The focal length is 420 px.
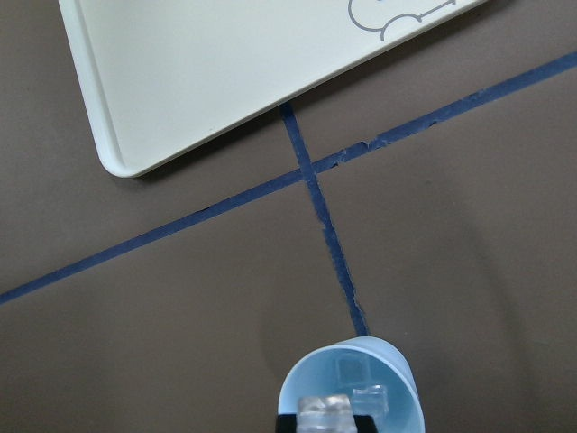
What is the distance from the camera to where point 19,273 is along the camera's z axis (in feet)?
1.36

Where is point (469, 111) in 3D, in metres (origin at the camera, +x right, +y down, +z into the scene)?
(0.125, -0.072, 0.291)

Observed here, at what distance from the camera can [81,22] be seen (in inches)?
16.24

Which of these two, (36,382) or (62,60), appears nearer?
(36,382)

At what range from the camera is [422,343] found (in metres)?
0.29

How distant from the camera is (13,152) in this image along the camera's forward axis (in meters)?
0.43

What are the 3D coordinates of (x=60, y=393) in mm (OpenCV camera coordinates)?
(-211, 165, 383)

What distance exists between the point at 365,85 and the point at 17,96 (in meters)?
0.36

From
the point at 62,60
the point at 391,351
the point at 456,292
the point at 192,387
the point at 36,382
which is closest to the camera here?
the point at 391,351

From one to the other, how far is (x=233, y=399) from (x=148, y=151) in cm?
22.3

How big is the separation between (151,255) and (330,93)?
8.07 inches

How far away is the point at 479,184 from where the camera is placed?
285 millimetres

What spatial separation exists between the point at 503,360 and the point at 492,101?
0.17m

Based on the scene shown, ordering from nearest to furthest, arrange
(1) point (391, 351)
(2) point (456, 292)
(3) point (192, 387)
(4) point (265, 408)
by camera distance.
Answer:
(1) point (391, 351)
(2) point (456, 292)
(4) point (265, 408)
(3) point (192, 387)

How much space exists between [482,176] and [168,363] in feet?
0.94

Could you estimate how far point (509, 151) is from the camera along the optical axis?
0.919ft

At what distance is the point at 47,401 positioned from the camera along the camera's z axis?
38.7 cm

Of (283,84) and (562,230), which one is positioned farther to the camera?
(283,84)

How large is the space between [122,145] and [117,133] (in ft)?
0.04

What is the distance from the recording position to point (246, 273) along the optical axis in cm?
33.4

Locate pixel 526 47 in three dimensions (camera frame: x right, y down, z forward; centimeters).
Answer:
(16.1, -11.4, 28.3)

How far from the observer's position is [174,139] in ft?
1.20
